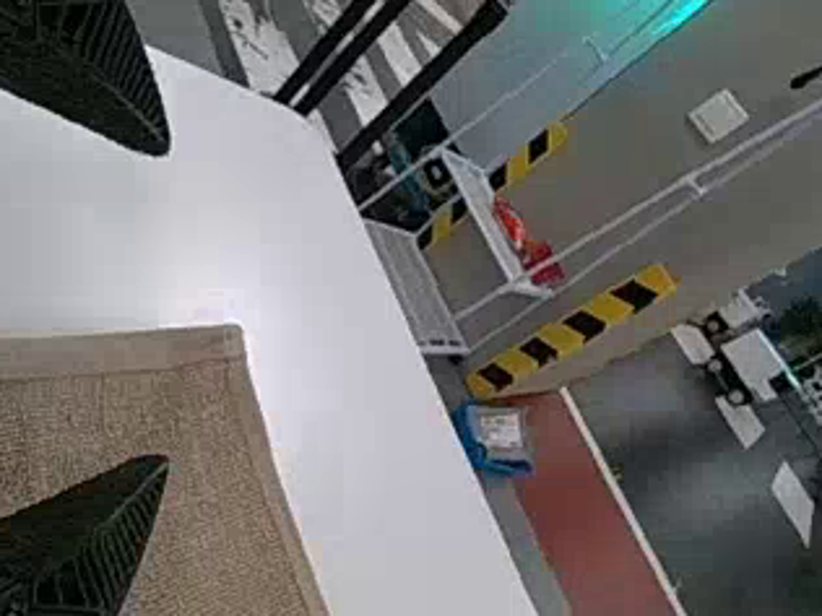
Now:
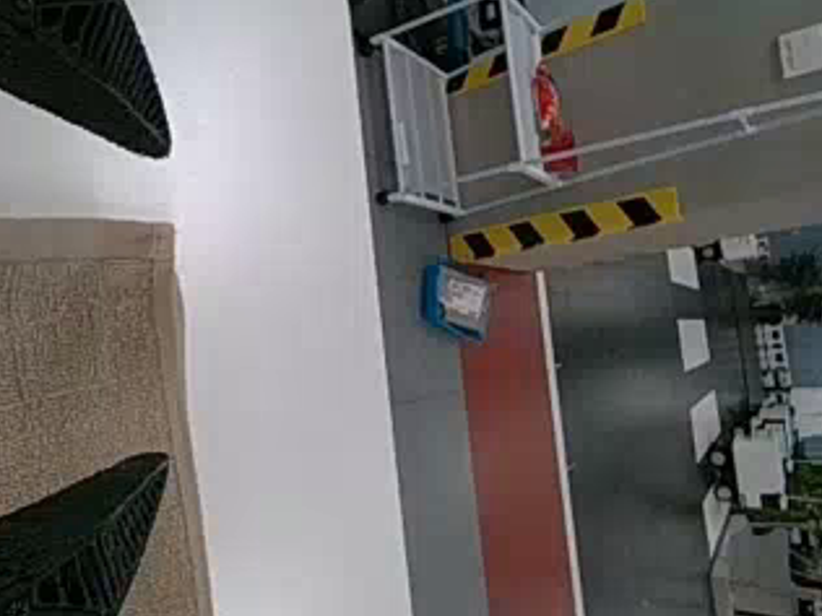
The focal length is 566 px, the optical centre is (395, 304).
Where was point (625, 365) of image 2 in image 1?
[684, 458]
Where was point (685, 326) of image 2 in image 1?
[725, 403]
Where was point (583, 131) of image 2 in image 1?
[554, 238]
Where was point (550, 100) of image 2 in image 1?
[514, 222]
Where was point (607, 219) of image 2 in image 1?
[608, 312]
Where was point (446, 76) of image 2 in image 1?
[414, 236]
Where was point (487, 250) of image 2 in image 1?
[506, 378]
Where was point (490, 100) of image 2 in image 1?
[460, 240]
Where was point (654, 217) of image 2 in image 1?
[650, 294]
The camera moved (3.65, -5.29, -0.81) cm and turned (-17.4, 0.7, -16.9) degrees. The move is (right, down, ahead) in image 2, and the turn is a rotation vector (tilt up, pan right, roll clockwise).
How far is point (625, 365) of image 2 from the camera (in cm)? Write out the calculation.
In image 1: (684, 458)
Lens distortion: small
Corrected for the turn = (684, 458) rotated by (17.4, -0.7, 16.9) degrees = (631, 356)
Shift in y = 356 - 365 = -9 px, too small to triangulate
Estimated depth ≈ 406.4 cm
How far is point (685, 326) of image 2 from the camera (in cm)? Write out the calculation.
In image 1: (725, 403)
Lens distortion: small
Corrected for the turn = (725, 403) rotated by (17.4, -0.7, 16.9) degrees = (689, 320)
Shift in y = 320 - 326 = -6 px, too small to triangulate
Estimated depth ≈ 613.4 cm
